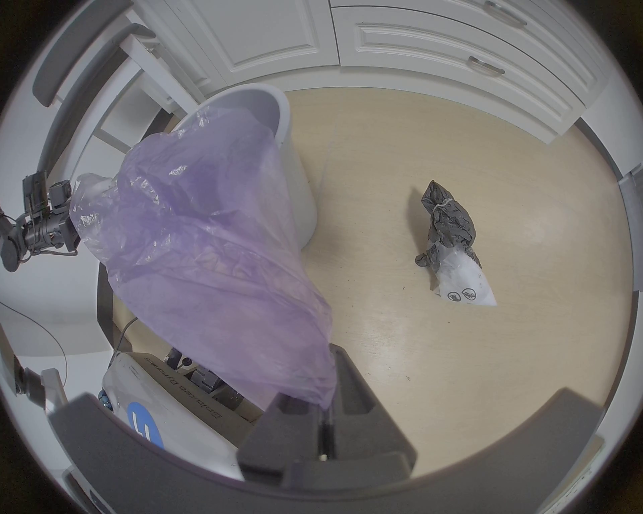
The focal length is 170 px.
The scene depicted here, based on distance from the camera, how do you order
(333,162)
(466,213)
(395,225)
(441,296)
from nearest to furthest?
(466,213)
(441,296)
(395,225)
(333,162)

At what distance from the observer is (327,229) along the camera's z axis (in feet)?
1.160

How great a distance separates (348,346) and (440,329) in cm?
18.3

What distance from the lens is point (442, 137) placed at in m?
0.330

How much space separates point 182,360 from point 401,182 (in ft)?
2.147

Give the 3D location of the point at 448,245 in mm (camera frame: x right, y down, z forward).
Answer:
(187, -18, 219)

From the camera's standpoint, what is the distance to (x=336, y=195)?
361mm

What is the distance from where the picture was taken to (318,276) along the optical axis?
0.342 meters

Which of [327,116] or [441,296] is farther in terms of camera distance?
[327,116]

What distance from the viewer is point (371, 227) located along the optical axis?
0.337 metres

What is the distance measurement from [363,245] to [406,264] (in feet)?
0.301

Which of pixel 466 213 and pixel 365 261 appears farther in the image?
pixel 365 261

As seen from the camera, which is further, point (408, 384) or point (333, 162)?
point (333, 162)

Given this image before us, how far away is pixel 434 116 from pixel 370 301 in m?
0.523

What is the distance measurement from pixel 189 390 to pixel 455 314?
0.473m

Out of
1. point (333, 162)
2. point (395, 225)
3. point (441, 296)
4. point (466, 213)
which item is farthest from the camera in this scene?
point (333, 162)

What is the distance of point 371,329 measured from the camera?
306 millimetres

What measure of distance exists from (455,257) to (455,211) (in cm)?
7.5

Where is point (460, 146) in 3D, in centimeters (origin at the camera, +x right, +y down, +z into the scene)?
(35.5, -28.4, 31.8)

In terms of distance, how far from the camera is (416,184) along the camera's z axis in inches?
12.96

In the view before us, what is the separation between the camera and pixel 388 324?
30.2 centimetres

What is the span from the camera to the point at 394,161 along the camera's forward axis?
1.136 feet

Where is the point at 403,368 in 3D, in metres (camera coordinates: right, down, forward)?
(0.159, 0.216, 0.282)
